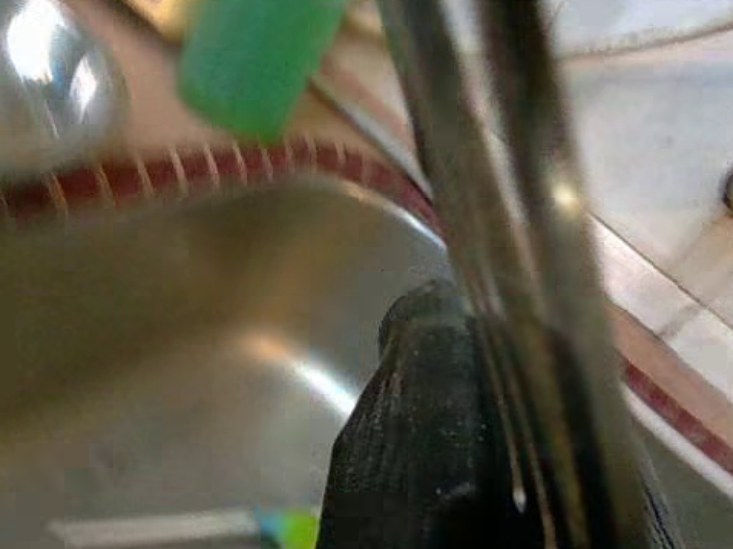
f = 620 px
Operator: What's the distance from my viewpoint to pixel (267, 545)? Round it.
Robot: 32 centimeters
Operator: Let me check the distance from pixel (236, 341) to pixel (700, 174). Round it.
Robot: 30 centimeters
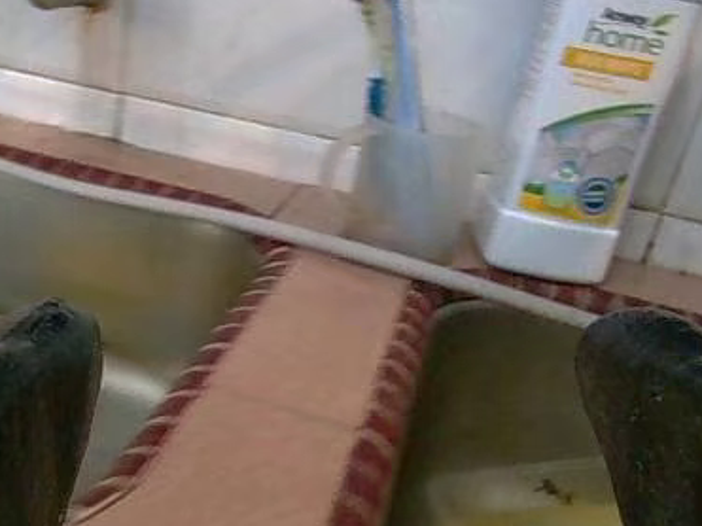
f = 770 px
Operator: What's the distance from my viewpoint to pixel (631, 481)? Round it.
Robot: 9 centimeters
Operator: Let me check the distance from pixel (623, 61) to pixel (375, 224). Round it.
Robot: 15 centimeters
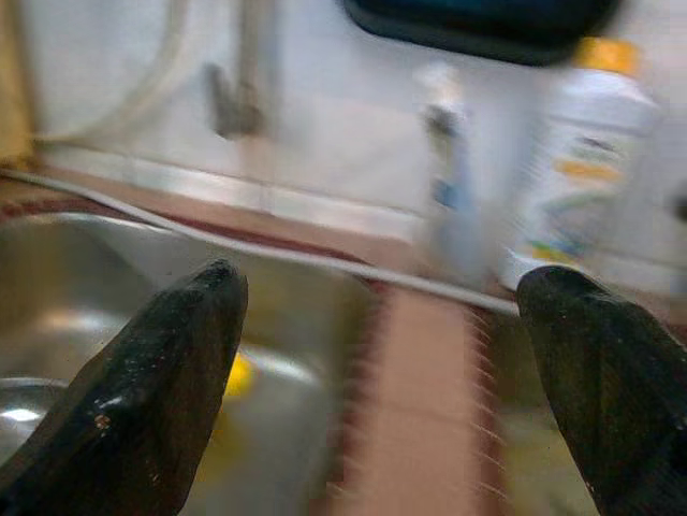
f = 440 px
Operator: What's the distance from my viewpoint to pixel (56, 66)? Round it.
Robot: 52 centimeters
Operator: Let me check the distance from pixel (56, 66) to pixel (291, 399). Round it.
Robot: 48 centimeters
